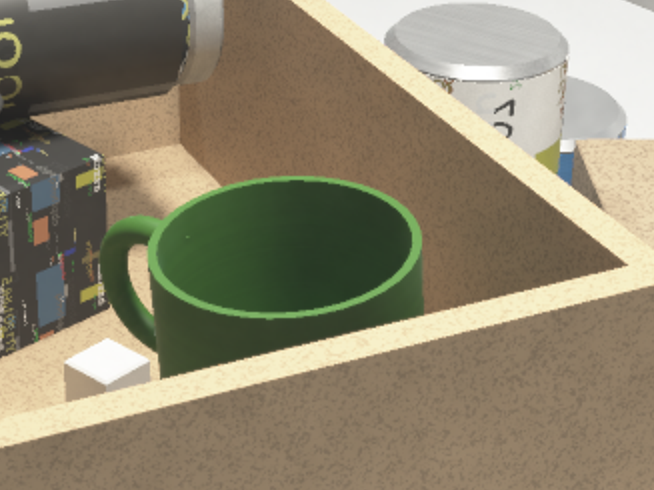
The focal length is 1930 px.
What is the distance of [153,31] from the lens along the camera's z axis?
29.53 inches

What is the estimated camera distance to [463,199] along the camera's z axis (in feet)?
2.225

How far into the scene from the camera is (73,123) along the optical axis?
0.891 meters

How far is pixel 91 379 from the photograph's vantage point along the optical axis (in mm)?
704

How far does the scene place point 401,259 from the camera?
0.629m

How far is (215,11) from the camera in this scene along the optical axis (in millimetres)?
763

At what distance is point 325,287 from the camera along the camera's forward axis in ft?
2.168

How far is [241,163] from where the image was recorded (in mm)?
858
